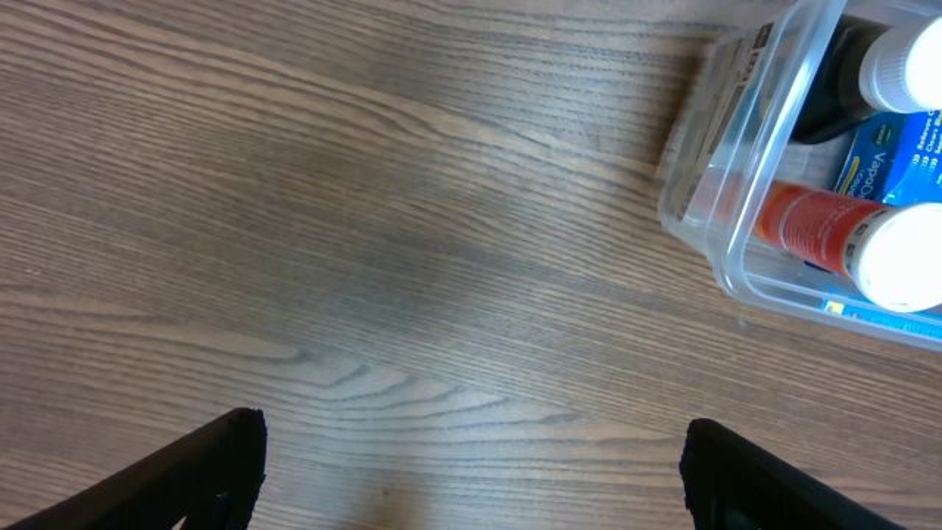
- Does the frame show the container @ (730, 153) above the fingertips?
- Yes
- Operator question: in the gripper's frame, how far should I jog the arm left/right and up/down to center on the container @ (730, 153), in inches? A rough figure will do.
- Right: 4 inches, then up: 1 inch
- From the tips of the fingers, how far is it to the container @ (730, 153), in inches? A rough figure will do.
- About 7 inches
